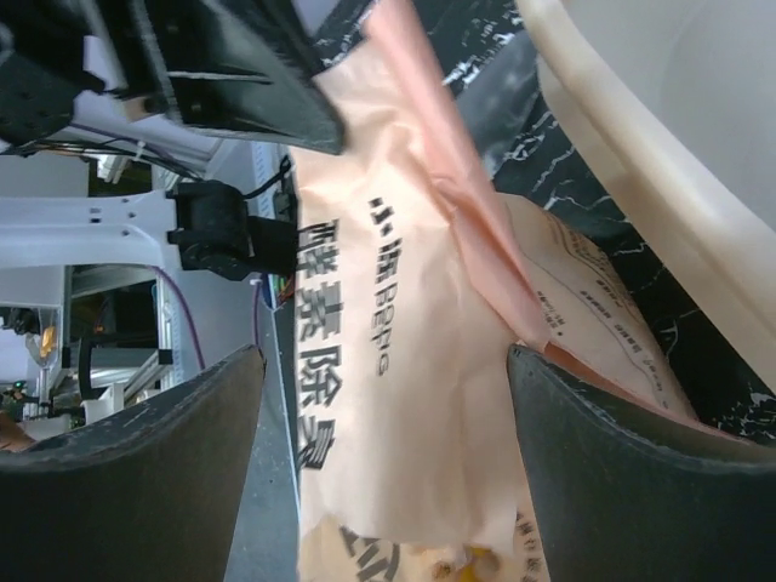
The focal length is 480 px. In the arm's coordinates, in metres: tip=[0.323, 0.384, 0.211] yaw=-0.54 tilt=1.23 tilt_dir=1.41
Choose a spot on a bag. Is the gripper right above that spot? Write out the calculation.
Bag: pixel (429, 272)
Spot straight below the gripper: (397, 358)
Offset right in the image ~ 0.010 m
Offset up in the image ~ 0.027 m
Image right, in the arm's axes = (cos(yaw), sin(yaw)) = (cos(-0.54), sin(-0.54)) = (0.858, -0.514)
Image up, in the arm's axes = (-sin(yaw), cos(yaw)) = (0.514, 0.858)
Move = offset right * image right + offset up * image up = 0.010 * (0.858, -0.514) + 0.027 * (0.514, 0.858) = (0.022, 0.018) m
New position = tip + move = (0.323, 0.384) + (0.022, 0.018) = (0.345, 0.402) m
Distance to move = sqrt(0.022**2 + 0.018**2) = 0.028 m
Lined up (within 0.02 m)? 0.028 >= 0.02, so no
